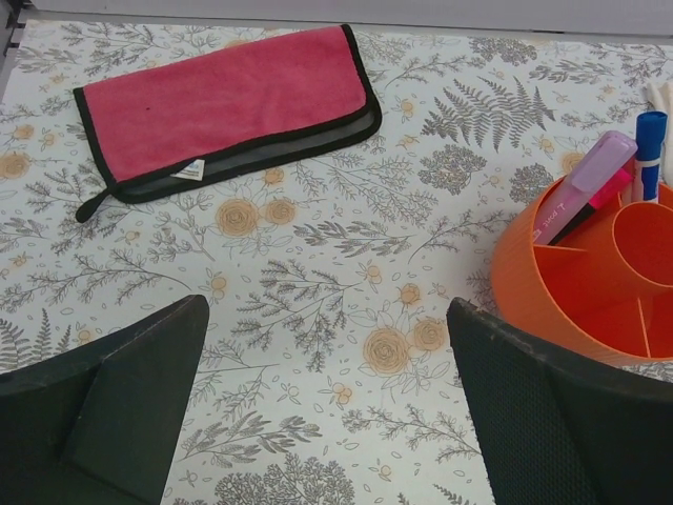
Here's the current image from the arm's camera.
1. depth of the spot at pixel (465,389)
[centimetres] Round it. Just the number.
13
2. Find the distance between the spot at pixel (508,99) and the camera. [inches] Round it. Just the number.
18
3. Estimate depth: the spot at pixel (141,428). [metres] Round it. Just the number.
0.10
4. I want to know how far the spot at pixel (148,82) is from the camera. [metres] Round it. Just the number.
0.43
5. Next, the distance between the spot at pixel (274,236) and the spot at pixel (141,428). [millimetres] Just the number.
291
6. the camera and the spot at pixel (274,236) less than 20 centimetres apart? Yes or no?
no
